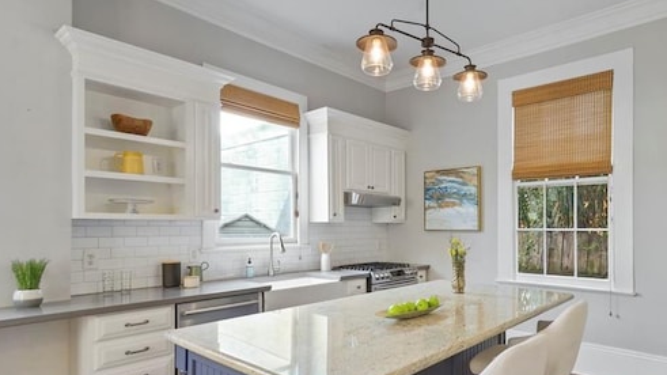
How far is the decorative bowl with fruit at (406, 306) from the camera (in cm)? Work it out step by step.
Opposite edges: (380, 315), (440, 303)
Real size ≈ 29.1 cm
Apparent size = √((440 − 380)² + (315 − 303)²) = 61 px
Focal length ≈ 430 px
Depth = focal length × real size / apparent size = 430 × 29.1 / 61 = 205.1 cm
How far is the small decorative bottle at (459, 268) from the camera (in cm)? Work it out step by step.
Opposite edges: (458, 237), (458, 293)
Real size ≈ 34.7 cm
Apparent size = 293 − 237 = 56 px
Depth = focal length × real size / apparent size = 430 × 34.7 / 56 = 266.4 cm
